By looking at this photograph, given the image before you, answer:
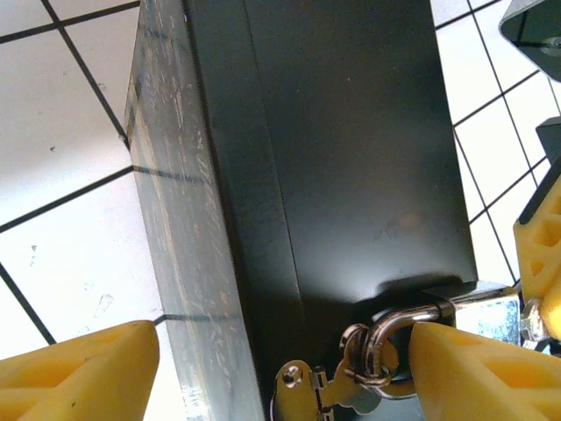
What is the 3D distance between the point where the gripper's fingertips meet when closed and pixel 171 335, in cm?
15.8

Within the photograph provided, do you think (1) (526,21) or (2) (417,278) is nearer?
(2) (417,278)

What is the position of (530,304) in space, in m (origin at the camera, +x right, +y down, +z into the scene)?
(0.084, 0.031, 0.114)

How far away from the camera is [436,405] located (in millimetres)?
79

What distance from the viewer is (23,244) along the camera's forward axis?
208 millimetres

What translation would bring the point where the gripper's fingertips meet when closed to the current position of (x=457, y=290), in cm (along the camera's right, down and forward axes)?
(4.9, -1.2, 0.3)

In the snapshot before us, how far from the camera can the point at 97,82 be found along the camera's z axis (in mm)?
228

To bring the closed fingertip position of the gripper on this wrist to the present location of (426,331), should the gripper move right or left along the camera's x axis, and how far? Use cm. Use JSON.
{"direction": "right", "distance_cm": 3.5}

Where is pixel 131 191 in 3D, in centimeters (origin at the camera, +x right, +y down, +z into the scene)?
(-10.0, -1.4, 23.5)

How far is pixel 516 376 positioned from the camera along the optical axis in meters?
0.07

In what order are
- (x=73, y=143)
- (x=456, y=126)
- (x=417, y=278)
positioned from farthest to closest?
(x=456, y=126), (x=73, y=143), (x=417, y=278)

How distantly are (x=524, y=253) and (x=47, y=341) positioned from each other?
25.6 centimetres

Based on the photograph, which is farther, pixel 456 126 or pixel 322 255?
pixel 456 126

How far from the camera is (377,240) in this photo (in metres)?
0.09

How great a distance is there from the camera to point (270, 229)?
0.262 feet

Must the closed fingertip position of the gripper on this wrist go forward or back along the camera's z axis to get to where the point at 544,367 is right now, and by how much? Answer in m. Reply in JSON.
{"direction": "back", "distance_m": 0.026}

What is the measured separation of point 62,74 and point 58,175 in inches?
2.58

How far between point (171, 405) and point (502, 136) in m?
0.44

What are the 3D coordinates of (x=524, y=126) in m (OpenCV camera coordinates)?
(0.302, -0.105, 0.422)

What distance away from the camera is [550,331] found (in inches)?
4.40

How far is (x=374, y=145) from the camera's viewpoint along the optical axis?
9.4 centimetres

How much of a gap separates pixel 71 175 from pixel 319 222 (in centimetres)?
19.8

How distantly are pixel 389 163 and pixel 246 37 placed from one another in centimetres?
4.9

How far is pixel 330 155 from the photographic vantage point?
0.09m

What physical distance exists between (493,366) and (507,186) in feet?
1.33

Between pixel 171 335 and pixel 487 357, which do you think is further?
pixel 171 335

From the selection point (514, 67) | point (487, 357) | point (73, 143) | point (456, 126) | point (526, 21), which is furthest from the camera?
point (514, 67)
